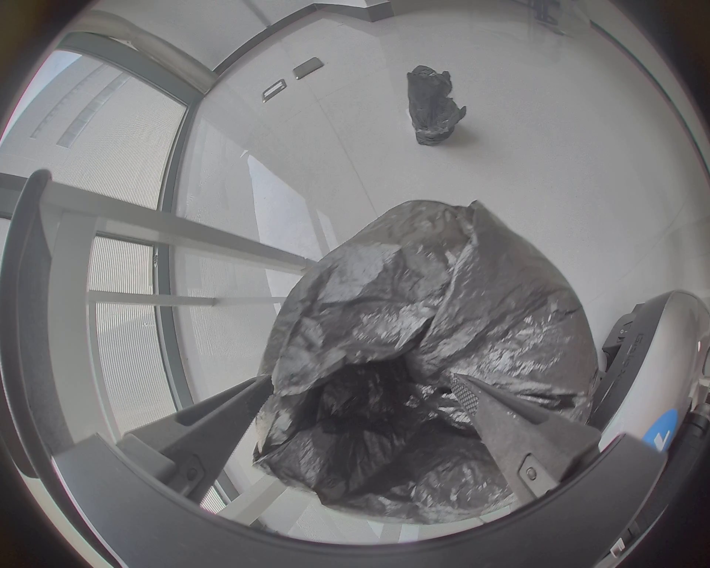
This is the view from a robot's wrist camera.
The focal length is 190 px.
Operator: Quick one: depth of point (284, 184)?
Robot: 45.1 cm
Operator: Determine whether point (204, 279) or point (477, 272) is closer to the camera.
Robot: point (477, 272)
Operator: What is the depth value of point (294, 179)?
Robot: 44.1 cm
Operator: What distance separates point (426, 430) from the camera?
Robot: 13.5 cm
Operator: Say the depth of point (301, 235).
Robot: 41.7 cm
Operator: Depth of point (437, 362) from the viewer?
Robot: 11.1 cm
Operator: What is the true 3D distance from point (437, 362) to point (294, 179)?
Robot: 50.2 cm
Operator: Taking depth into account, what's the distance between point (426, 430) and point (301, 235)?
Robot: 41.2 cm
